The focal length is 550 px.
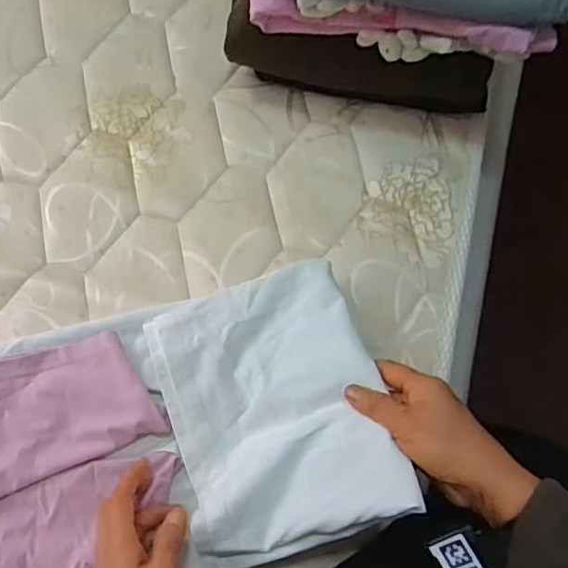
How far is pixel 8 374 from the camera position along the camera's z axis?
0.45 m

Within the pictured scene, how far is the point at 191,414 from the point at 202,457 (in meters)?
0.04

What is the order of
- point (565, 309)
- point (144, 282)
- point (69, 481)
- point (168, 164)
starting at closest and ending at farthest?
point (69, 481)
point (144, 282)
point (168, 164)
point (565, 309)

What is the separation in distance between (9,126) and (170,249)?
21.1cm

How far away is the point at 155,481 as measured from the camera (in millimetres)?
443

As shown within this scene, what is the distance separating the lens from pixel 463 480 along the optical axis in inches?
14.68

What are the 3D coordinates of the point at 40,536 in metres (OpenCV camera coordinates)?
(-0.199, 0.208, 0.403)

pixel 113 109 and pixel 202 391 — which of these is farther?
pixel 113 109

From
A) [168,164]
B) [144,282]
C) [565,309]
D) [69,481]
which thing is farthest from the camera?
[565,309]

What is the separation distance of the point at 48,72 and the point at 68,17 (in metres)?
0.07

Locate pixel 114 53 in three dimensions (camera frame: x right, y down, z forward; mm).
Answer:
(-185, -239, 595)

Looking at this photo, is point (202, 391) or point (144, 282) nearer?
point (202, 391)

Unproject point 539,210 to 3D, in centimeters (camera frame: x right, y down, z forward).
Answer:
(50.3, -13.6, 130.5)

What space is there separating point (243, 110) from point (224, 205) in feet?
0.35

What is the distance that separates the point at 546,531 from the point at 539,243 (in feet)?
3.37

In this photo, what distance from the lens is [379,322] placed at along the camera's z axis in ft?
1.78

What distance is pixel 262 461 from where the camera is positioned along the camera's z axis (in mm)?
426

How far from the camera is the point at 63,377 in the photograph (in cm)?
45.3

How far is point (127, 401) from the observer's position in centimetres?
44.9

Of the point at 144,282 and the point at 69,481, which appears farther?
the point at 144,282

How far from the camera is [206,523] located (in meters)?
0.41

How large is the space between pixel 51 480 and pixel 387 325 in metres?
0.34

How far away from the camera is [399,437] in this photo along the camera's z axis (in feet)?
1.32
